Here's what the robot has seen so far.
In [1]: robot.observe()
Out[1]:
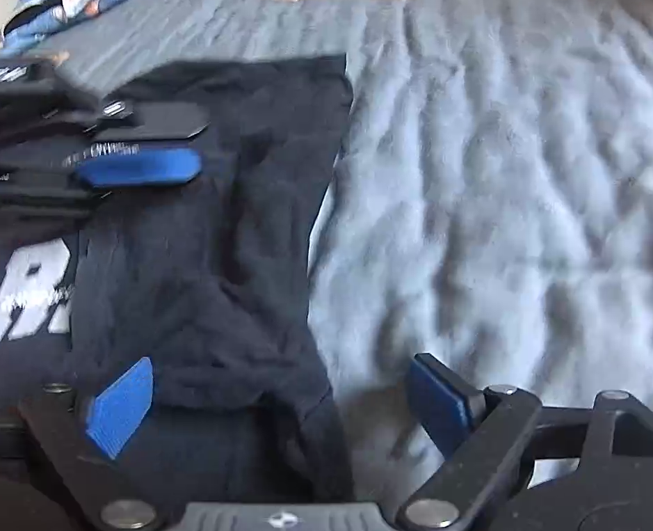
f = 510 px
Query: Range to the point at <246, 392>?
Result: Around 6.4 inches.
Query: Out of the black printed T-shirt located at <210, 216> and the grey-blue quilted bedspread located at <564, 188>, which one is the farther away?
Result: The black printed T-shirt is farther.
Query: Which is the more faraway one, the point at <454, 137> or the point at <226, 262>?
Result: That's the point at <454, 137>.
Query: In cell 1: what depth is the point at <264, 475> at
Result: About 5.8 inches from the camera.
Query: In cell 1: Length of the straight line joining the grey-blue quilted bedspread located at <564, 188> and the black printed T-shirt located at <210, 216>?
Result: Straight line: 6.1 inches.
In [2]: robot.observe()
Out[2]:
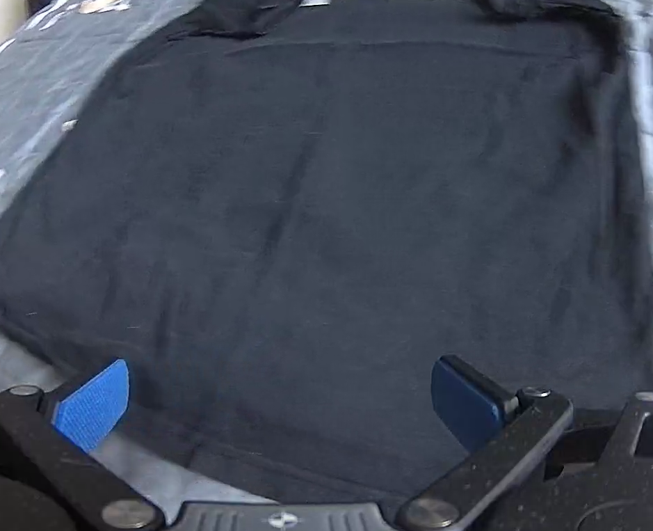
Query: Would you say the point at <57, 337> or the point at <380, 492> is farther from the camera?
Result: I think the point at <57, 337>.
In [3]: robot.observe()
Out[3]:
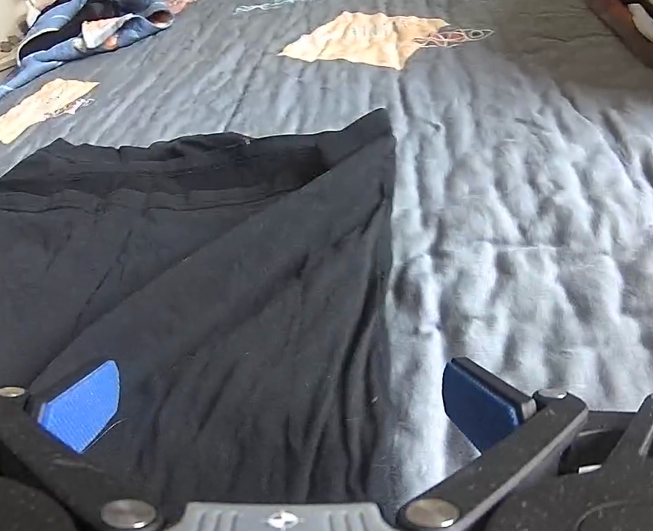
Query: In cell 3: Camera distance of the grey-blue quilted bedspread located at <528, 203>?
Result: Its depth is about 13.0 inches.
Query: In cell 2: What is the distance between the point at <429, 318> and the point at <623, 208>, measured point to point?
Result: ~5.2 inches
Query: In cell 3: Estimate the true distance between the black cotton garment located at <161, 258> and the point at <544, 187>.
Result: Straight line: 10.9 inches.
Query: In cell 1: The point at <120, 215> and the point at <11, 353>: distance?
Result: About 3.6 inches.
